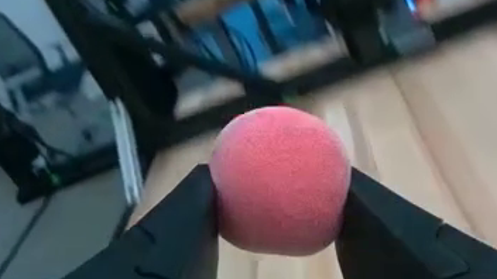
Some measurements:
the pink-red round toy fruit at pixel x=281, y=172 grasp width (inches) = 1
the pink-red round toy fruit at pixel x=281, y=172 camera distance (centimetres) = 9
